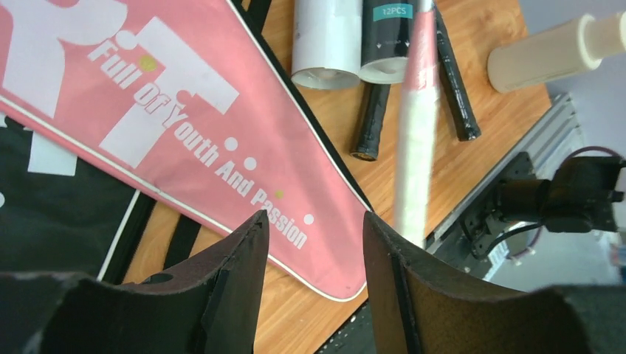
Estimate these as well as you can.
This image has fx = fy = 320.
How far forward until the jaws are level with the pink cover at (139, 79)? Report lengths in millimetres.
124
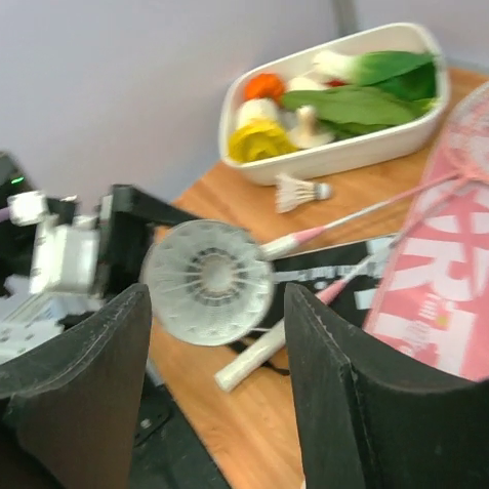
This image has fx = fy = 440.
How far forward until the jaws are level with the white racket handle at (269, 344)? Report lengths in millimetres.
177
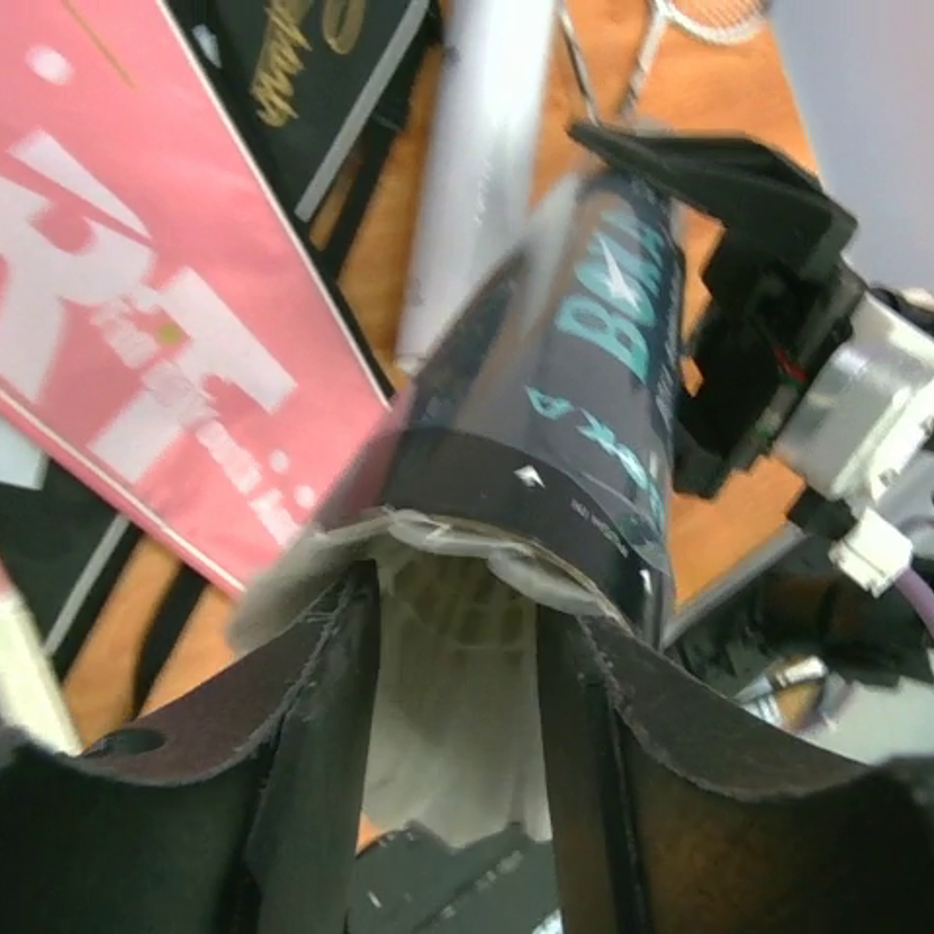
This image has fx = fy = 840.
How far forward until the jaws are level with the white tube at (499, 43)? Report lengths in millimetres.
422
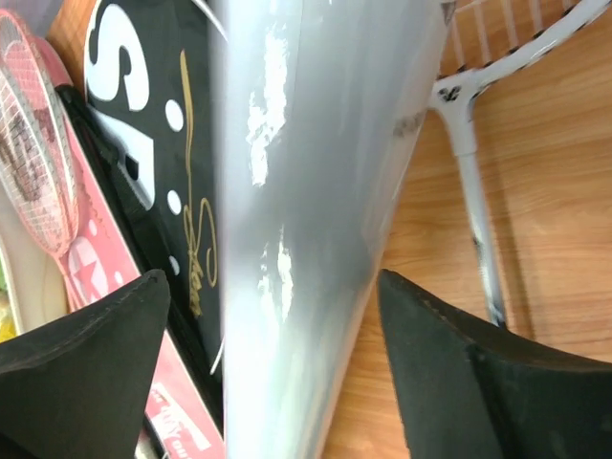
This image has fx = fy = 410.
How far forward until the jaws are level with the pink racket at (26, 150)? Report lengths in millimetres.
258
